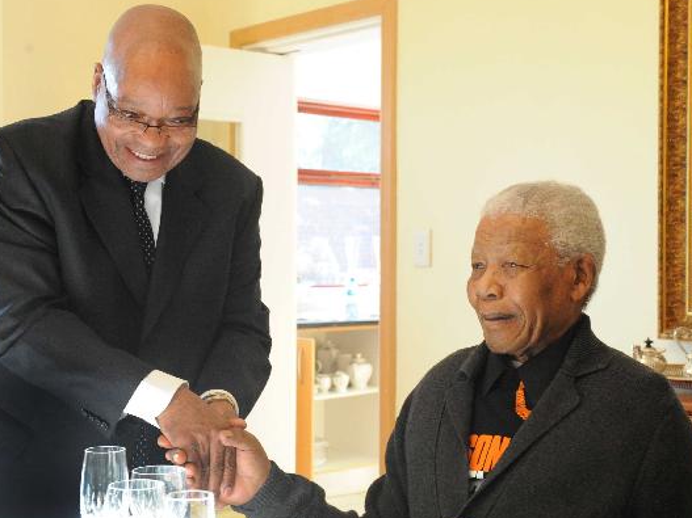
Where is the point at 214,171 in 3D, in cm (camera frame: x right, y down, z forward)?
(-25, -17, 211)

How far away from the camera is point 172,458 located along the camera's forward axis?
1.64m

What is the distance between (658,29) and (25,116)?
2.38m

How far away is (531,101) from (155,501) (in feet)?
7.72

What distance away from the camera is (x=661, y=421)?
173cm

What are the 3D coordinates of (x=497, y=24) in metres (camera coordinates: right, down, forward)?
(0.48, -0.74, 3.49)

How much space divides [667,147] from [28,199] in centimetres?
181

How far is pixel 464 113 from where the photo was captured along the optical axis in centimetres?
360

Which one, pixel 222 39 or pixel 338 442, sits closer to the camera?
pixel 222 39

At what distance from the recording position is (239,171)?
2.15m

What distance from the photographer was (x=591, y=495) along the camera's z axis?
1703 millimetres

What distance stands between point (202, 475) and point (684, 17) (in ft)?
6.48

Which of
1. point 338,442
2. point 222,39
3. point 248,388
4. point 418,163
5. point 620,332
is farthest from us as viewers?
point 338,442

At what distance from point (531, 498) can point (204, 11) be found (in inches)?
135

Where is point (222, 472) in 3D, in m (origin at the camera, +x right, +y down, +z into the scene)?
(-0.19, 0.32, 1.69)

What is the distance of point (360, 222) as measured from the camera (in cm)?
705

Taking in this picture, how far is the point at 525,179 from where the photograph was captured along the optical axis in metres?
3.40

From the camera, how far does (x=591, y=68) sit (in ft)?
10.6

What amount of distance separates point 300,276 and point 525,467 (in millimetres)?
5024

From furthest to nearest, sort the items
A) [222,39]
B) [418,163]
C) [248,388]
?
[222,39] > [418,163] > [248,388]

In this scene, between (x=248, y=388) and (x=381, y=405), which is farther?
(x=381, y=405)

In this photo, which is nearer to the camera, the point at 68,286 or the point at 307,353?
the point at 68,286

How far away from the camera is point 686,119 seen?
2975mm
